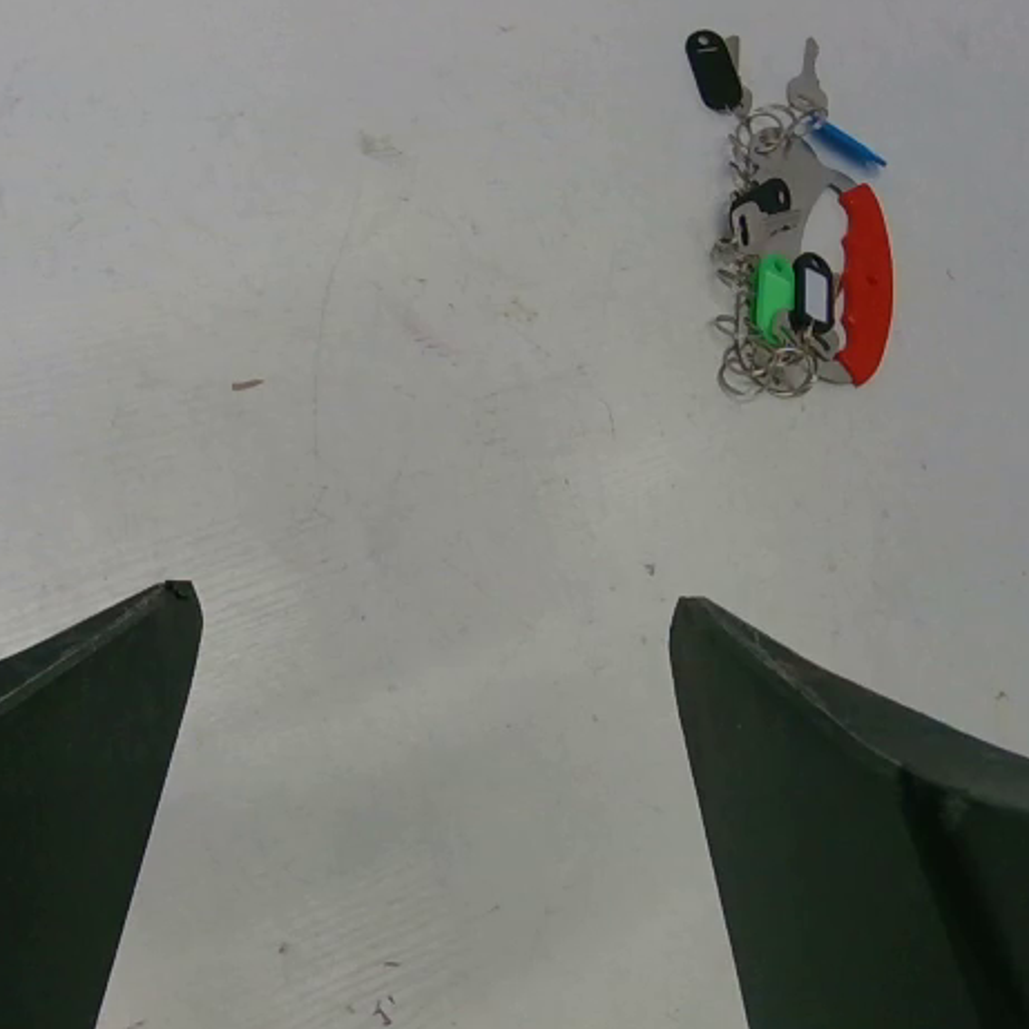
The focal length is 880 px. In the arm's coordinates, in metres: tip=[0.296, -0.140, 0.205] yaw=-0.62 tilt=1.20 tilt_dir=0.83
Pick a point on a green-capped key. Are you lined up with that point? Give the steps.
Green-capped key: pixel (773, 297)
Going straight down, the gripper lands at: (303, 699)
Error right in the picture: about 0.213 m
Error up in the picture: about 0.197 m
Picture right, in the arm's axes = (cos(yaw), sin(yaw)) = (cos(-0.62), sin(-0.62)) = (0.814, -0.581)
Picture up, in the arm's axes = (-sin(yaw), cos(yaw)) = (0.581, 0.814)
Move = error right * picture right + error up * picture up = 0.213 * (0.814, -0.581) + 0.197 * (0.581, 0.814) = (0.288, 0.037) m
Target = tip + move = (0.296, -0.140) + (0.288, 0.037) = (0.584, -0.103) m
Distance to move = sqrt(0.288^2 + 0.037^2) = 0.290 m
Lined up (within 0.02 m)? 0.290 >= 0.02, so no
